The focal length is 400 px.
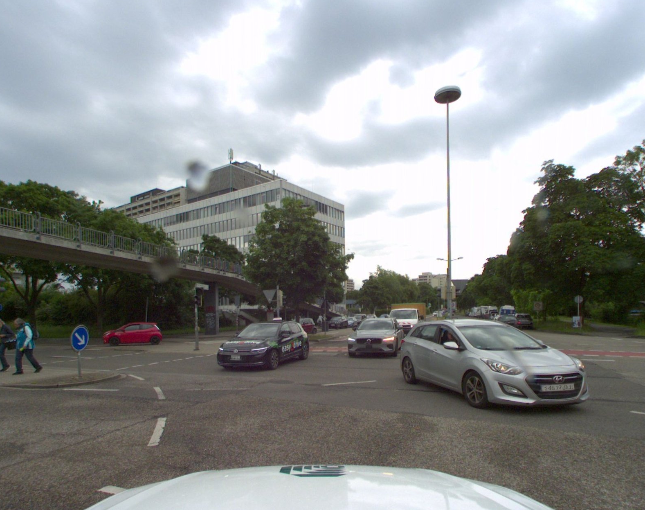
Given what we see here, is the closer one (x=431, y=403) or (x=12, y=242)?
(x=431, y=403)

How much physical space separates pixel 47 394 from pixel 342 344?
15.5m

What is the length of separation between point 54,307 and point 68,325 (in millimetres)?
2741

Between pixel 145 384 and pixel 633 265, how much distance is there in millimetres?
36132

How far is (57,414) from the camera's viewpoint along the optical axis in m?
6.03

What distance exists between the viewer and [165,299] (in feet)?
131

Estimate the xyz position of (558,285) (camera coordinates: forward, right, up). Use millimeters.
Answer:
(34861, 20117, -2775)

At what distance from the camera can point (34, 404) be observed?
266 inches

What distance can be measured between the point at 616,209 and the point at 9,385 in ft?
127

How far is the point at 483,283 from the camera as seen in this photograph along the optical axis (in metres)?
68.0

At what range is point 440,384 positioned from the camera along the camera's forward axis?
7.70 metres

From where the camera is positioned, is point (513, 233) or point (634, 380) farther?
point (513, 233)

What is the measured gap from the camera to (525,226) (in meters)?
40.4

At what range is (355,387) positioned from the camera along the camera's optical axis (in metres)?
8.51

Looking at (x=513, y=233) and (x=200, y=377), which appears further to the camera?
(x=513, y=233)

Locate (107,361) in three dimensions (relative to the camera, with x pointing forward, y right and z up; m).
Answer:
(14.63, -8.39, -4.07)

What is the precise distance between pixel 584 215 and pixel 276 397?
38.6m

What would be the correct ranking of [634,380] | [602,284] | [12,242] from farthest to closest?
[602,284] > [12,242] > [634,380]

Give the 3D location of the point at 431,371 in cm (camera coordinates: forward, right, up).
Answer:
(789, 219, -236)

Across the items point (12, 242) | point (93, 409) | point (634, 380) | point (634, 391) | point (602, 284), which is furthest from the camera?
point (602, 284)

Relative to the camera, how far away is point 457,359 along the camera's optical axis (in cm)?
707

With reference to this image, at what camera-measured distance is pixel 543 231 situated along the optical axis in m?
35.0

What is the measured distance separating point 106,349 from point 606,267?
115 feet
